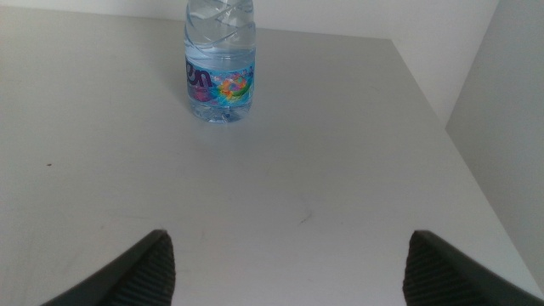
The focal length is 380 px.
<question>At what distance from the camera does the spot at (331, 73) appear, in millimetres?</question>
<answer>497 mm from the camera.</answer>
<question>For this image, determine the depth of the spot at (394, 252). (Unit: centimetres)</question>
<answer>It's 27.2 cm away.</answer>
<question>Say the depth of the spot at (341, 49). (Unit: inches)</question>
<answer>I'd say 22.2 in.</answer>
